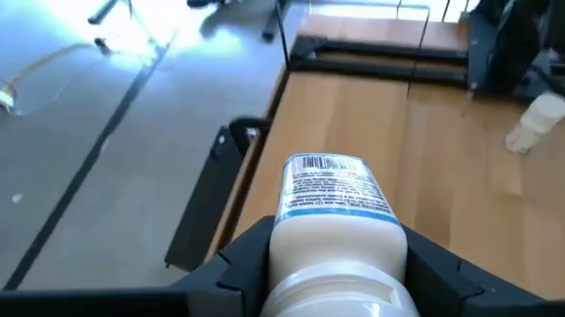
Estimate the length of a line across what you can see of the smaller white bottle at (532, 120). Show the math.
Real size ≈ 3.9 cm
Endpoints: (525, 112), (545, 133)
Apparent size = √((545 − 525)² + (133 − 112)²) = 29 px
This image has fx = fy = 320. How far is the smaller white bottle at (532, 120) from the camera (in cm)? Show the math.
Distance from the camera = focal length × real size ÷ apparent size = 320 × 3.9 ÷ 29 = 43.0 cm
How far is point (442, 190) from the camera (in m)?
0.46
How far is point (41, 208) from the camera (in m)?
1.46
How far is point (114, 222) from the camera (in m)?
1.38
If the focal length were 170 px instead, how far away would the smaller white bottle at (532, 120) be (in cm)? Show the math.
Distance from the camera = focal length × real size ÷ apparent size = 170 × 3.9 ÷ 29 = 22.9 cm
